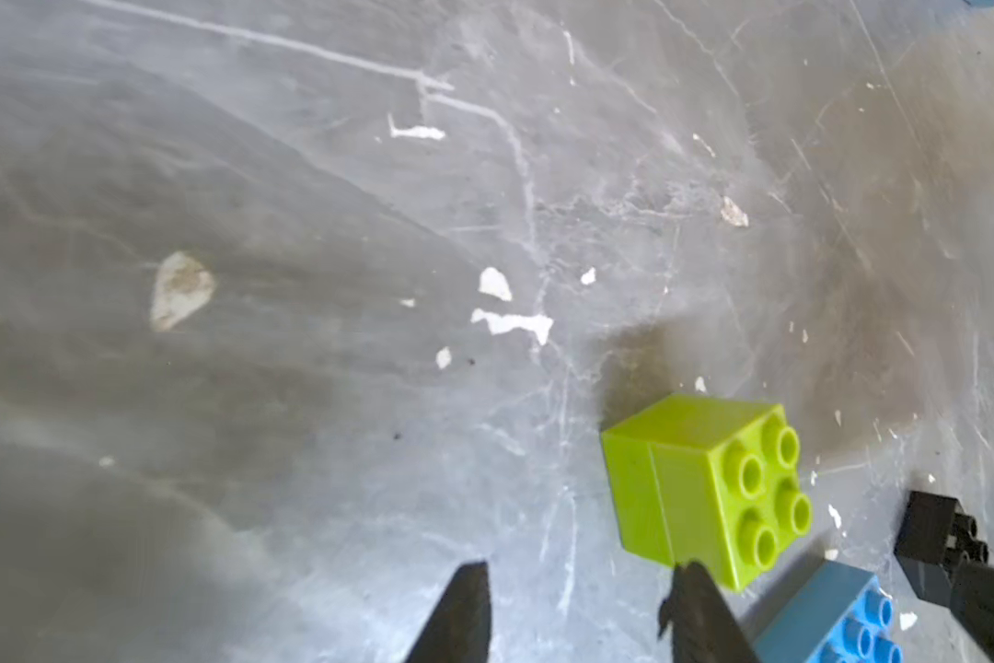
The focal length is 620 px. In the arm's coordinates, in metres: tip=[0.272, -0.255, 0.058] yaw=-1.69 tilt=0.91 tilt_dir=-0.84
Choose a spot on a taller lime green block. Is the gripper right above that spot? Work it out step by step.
Taller lime green block: at (699, 462)
Going straight down, the gripper lands at: (419, 529)
Error right in the image ~ 0.050 m
Error up in the image ~ 0.012 m
Image right, in the arm's axes = (cos(yaw), sin(yaw)) = (cos(-1.69), sin(-1.69)) = (-0.119, -0.993)
Image up, in the arm's axes = (-sin(yaw), cos(yaw)) = (0.993, -0.119)
Move = error right * image right + error up * image up = 0.050 * (-0.119, -0.993) + 0.012 * (0.993, -0.119) = (0.006, -0.051) m
New position = tip + move = (0.272, -0.255) + (0.006, -0.051) = (0.278, -0.306) m
Distance to move = sqrt(0.006**2 + (-0.051)**2) = 0.051 m
Lined up (within 0.02 m)? 0.051 >= 0.02, so no
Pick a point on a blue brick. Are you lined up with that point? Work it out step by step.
Blue brick: at (828, 654)
Going straight down, the gripper lands at: (419, 529)
Error right in the image ~ 0.131 m
Error up in the image ~ -0.052 m
Image right, in the arm's axes = (cos(yaw), sin(yaw)) = (cos(-1.69), sin(-1.69)) = (-0.119, -0.993)
Image up, in the arm's axes = (-sin(yaw), cos(yaw)) = (0.993, -0.119)
Move = error right * image right + error up * image up = 0.131 * (-0.119, -0.993) + (-0.052) * (0.993, -0.119) = (-0.067, -0.124) m
New position = tip + move = (0.272, -0.255) + (-0.067, -0.124) = (0.205, -0.379) m
Distance to move = sqrt((-0.067)**2 + (-0.124)**2) = 0.141 m
Lined up (within 0.02 m)? 0.141 >= 0.02, so no
